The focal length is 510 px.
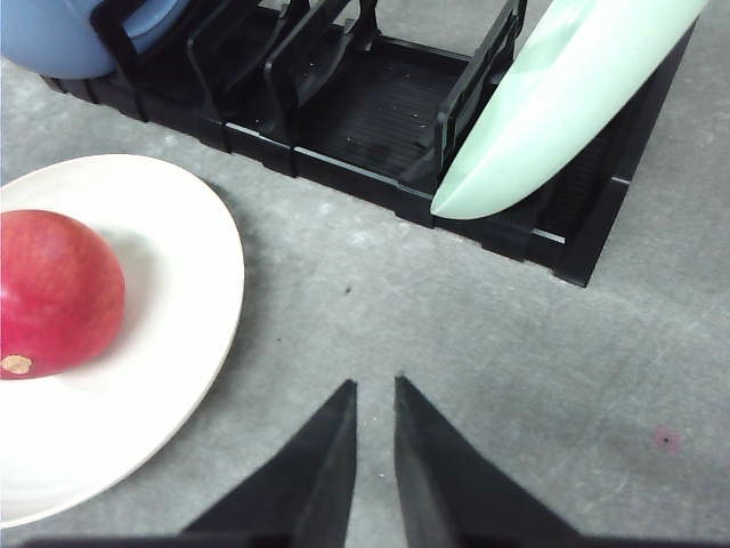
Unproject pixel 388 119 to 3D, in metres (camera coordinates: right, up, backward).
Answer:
(0.008, 0.095, -0.318)

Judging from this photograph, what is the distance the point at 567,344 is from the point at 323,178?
161 millimetres

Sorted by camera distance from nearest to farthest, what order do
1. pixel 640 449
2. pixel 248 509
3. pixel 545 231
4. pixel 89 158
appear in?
pixel 248 509 < pixel 640 449 < pixel 545 231 < pixel 89 158

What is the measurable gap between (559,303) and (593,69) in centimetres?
13.9

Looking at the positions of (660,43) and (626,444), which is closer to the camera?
(660,43)

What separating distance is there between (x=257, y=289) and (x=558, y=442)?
16.6 centimetres

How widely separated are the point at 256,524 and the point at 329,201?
0.244 m

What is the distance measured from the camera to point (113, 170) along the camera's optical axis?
307 mm

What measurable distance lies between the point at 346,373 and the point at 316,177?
12.1 cm

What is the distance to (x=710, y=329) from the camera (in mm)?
236

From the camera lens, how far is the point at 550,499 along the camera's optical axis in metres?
0.211

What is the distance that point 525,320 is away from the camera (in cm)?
24.9

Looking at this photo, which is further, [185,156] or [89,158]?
[185,156]

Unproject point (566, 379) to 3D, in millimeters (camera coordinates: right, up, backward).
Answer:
(86, -48, -233)

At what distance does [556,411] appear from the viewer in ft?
0.745

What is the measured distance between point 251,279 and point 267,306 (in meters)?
0.021

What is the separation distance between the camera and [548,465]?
217 millimetres

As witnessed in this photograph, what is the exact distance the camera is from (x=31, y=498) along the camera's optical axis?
0.738 feet

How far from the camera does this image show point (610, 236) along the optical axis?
0.869 feet

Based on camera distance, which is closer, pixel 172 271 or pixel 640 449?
pixel 640 449

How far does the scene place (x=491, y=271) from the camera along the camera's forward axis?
0.868ft

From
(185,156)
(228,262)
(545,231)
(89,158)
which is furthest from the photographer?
(185,156)

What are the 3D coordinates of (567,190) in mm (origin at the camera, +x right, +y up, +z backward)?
(94, 40, -252)
